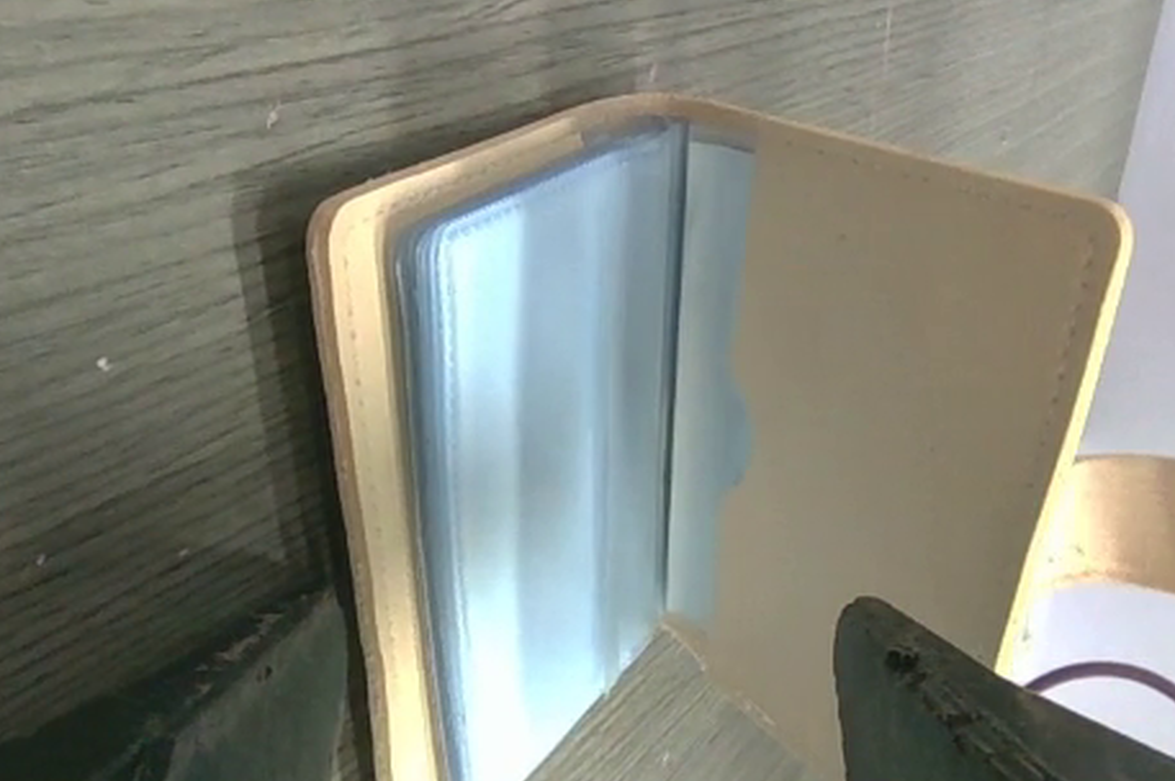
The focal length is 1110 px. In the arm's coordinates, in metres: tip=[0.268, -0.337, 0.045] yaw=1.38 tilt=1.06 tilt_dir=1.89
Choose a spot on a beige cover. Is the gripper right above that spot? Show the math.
Beige cover: pixel (932, 283)
Spot straight below the gripper: (485, 577)
Error right in the picture ≈ 0.031 m
Error up in the picture ≈ 0.043 m
Picture right, in the arm's axes = (cos(yaw), sin(yaw)) = (cos(1.38), sin(1.38)) = (0.190, 0.982)
Picture up, in the arm's axes = (-sin(yaw), cos(yaw)) = (-0.982, 0.190)
Move = error right × picture right + error up × picture up = 0.031 × (0.190, 0.982) + 0.043 × (-0.982, 0.190) = (-0.036, 0.039) m
Goal = tip + move = (0.268, -0.337) + (-0.036, 0.039) = (0.232, -0.298) m
Length of the move = √((-0.036)² + 0.039²) = 0.053 m
Lined up (within 0.02 m)? 0.053 ≥ 0.02, so no
